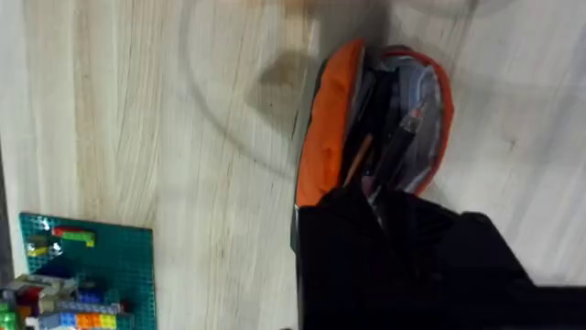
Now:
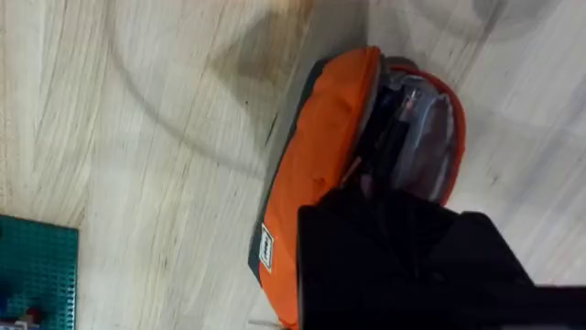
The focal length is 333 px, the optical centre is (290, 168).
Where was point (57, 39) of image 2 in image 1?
[126, 78]
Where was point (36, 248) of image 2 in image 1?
[122, 248]
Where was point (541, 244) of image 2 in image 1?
[579, 204]
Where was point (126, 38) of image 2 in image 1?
[174, 69]
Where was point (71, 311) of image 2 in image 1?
[152, 301]
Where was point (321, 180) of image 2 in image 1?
[330, 149]
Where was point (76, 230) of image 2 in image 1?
[150, 230]
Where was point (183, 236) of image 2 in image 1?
[234, 228]
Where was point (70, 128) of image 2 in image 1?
[139, 146]
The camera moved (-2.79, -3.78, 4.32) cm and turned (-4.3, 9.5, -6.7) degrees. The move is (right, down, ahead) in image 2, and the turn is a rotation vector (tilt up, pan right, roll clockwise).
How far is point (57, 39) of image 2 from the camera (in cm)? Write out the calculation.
Same point in image 1: (126, 78)
Lens distortion: small
Without the rotation = (126, 78) rotated by (4.3, -9.5, 6.7) degrees = (60, 15)
Parallax in y = 15 - 39 = -24 px
Pixels from centre = 15 - 168 = -153 px
Depth = (focal length * move down - pixels from centre * move ahead) / parallax = (333 * (-3.78) - (-153) * 4.32) / (-24) = (-1258.74 - (-660.96)) / (-24) = -597.78 / (-24) = 24.9 cm
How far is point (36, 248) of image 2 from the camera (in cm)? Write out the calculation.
Same point in image 1: (122, 248)
Lens distortion: small
Without the rotation = (122, 248) rotated by (4.3, -9.5, 6.7) degrees = (41, 204)
Parallax in y = 204 - 248 = -44 px
Pixels from centre = 204 - 168 = 36 px
Depth = (focal length * move down - pixels from centre * move ahead) / parallax = (333 * (-3.78) - 36 * 4.32) / (-44) = (-1258.74 - 155.52) / (-44) = -1414.26 / (-44) = 32.1 cm
